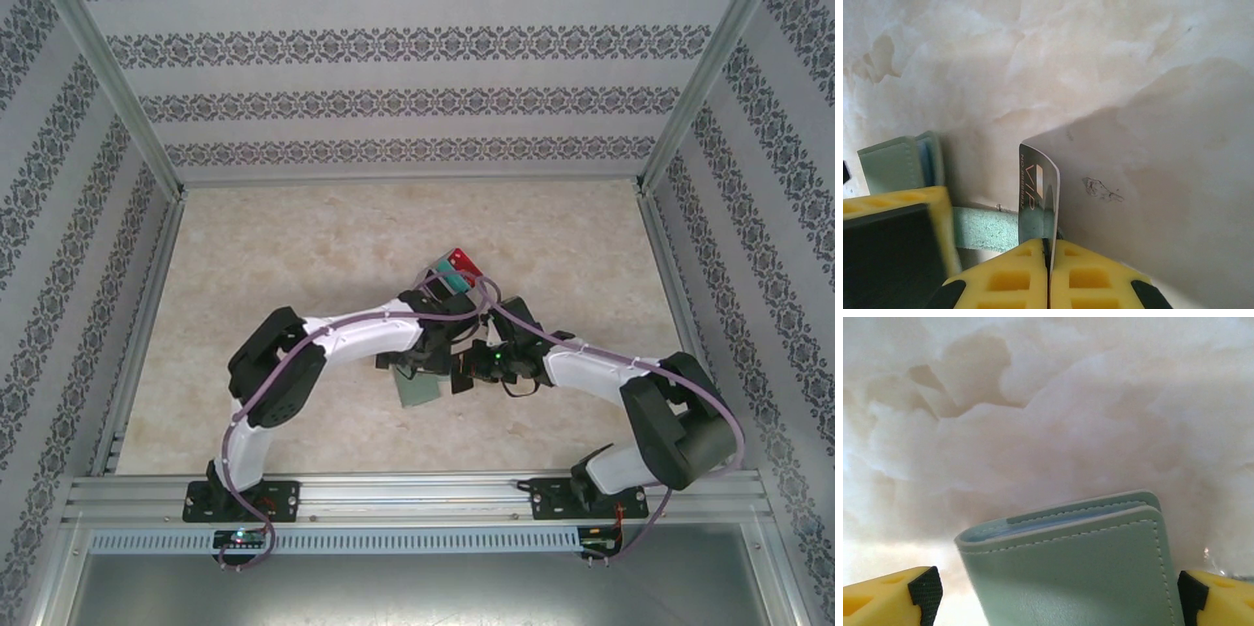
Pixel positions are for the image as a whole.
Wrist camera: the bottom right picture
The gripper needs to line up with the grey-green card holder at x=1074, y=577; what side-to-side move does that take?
right: 0.2 in

